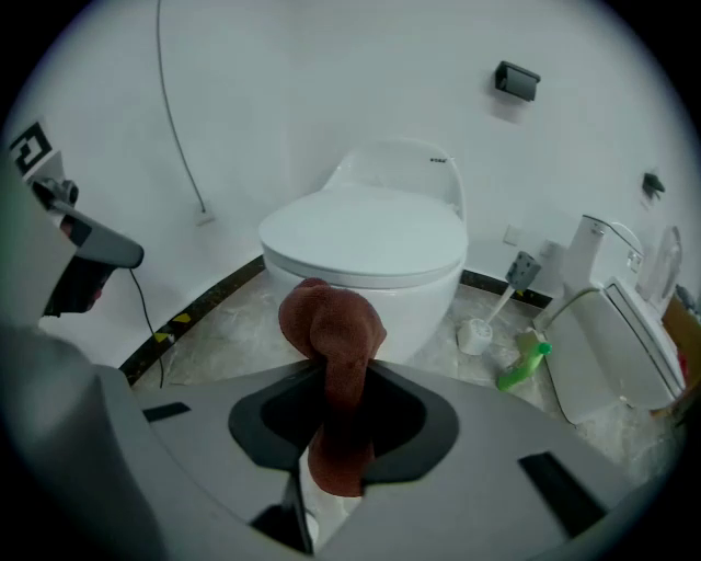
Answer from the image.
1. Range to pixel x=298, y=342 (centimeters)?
9.9
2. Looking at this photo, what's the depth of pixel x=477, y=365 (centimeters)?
47.1
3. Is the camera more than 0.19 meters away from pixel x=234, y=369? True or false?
True.
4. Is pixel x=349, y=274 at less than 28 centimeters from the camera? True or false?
True.
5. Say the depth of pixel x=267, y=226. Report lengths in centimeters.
22.3
